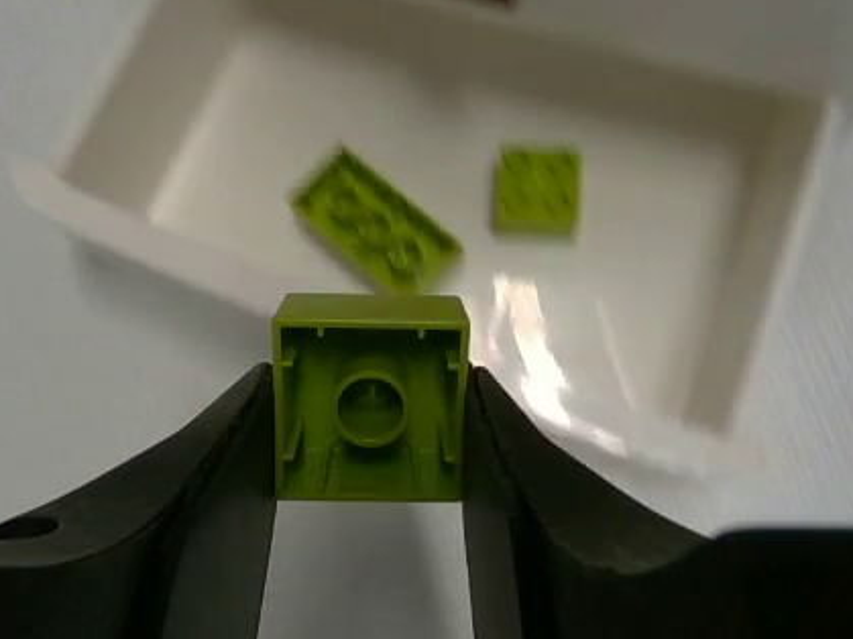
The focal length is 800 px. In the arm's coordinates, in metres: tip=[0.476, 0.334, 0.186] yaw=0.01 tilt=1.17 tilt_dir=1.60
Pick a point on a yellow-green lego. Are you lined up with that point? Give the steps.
Yellow-green lego: pixel (369, 395)
Where the gripper would land if lowered vertically: (374, 385)
Gap right in the picture: about 0.001 m
Gap up in the picture: about -0.005 m
Picture right, in the arm's axes = (cos(yaw), sin(yaw)) = (cos(0.01), sin(0.01)) = (1.000, 0.010)
Picture up, in the arm's axes = (-sin(yaw), cos(yaw)) = (-0.010, 1.000)
Move = gap right * picture right + gap up * picture up = 0.001 * (1.000, 0.010) + (-0.005) * (-0.010, 1.000) = (0.001, -0.005) m
Goal = tip + move = (0.476, 0.334) + (0.001, -0.005) = (0.477, 0.329) m
Length of the move = sqrt(0.001^2 + (-0.005)^2) = 0.005 m
Lined up (within 0.02 m)? 0.005 < 0.02, so yes
